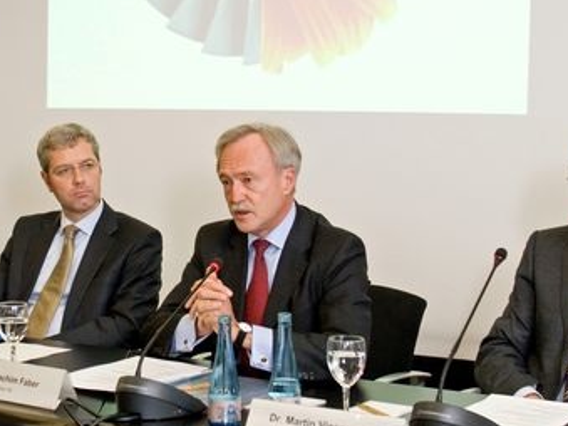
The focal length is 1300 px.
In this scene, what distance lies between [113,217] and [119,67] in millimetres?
1473

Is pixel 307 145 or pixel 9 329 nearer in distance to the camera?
pixel 9 329

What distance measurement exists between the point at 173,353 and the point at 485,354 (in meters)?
0.78

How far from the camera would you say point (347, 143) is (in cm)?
464

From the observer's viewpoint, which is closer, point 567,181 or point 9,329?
point 9,329

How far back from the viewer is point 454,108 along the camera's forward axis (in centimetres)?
440

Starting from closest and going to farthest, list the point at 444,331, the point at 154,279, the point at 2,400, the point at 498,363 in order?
the point at 2,400 < the point at 498,363 < the point at 154,279 < the point at 444,331

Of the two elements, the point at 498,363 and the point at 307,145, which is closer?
the point at 498,363

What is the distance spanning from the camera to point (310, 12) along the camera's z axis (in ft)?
15.3

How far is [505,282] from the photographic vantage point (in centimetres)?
431

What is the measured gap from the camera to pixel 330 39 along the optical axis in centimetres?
464

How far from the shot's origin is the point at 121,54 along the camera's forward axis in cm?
515

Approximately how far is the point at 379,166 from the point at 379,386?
1894 mm

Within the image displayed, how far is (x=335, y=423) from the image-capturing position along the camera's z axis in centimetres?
211

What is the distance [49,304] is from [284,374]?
58.2 inches

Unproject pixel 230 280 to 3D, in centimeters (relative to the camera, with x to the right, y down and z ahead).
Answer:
(-14, 18, 340)

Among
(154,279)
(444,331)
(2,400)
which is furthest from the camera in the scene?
(444,331)

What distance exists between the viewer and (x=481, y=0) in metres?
4.31

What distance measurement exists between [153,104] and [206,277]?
7.73 ft

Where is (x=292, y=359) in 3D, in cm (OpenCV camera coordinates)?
(2, 28, 245)

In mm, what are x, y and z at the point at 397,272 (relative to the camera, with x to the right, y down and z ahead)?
(398, 208, 4559)

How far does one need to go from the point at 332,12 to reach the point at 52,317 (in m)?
1.58

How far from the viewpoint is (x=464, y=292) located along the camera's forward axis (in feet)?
14.5
